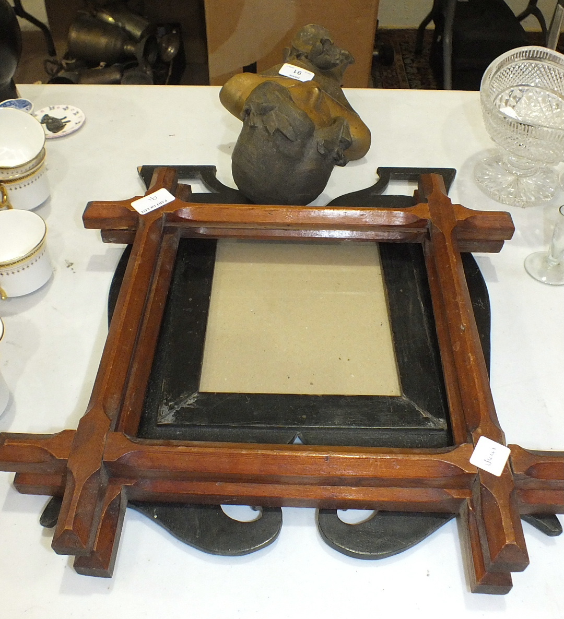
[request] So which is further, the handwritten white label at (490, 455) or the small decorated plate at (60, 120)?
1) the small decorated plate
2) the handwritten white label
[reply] 1
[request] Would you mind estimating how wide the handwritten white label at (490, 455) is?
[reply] 2.7 centimeters.
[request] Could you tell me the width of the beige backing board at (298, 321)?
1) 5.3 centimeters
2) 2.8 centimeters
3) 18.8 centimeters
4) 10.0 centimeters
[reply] 3
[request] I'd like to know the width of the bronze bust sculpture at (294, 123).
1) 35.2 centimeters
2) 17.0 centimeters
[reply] 2
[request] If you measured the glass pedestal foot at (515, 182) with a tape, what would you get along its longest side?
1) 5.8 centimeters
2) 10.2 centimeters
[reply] 2
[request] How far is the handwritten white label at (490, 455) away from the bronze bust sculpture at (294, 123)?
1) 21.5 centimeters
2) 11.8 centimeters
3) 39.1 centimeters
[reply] 3
